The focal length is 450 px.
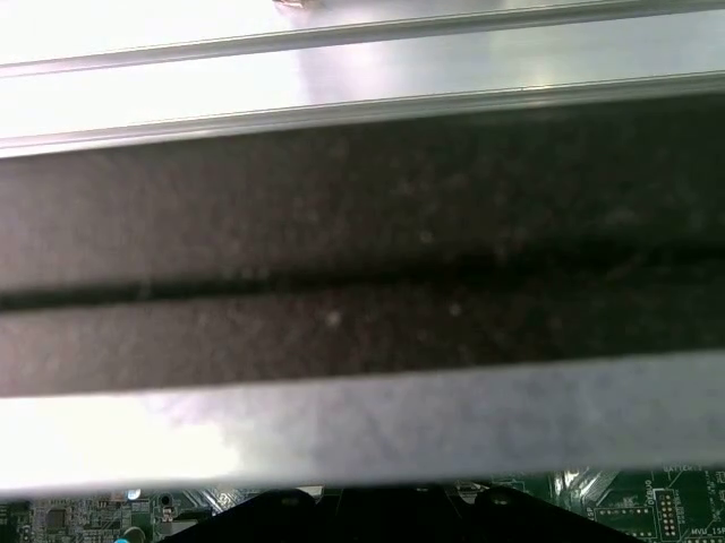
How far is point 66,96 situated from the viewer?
0.220 meters

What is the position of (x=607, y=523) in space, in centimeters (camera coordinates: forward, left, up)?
(15.5, -8.6, -8.7)

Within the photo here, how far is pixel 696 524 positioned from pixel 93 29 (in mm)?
335

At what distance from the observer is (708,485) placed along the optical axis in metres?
0.155

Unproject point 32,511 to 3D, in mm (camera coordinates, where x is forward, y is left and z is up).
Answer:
(170, 127, -90)

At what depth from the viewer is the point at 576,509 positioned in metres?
0.157

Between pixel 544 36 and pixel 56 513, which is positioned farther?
pixel 544 36

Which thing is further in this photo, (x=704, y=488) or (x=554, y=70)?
(x=554, y=70)

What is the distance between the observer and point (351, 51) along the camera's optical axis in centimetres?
21.3

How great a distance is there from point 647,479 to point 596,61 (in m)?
0.178

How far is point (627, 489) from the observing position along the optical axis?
156mm

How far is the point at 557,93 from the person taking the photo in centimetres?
20.5

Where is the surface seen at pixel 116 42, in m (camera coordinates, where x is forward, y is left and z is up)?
(0.221, 0.123, 0.117)

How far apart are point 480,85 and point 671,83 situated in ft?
0.284

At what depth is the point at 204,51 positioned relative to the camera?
8.56 inches

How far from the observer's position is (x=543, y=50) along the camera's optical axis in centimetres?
20.7

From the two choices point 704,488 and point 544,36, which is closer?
point 704,488

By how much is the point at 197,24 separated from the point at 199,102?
41mm

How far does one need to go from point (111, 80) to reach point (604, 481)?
27.7 cm

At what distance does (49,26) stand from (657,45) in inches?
11.66

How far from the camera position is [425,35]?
211 mm
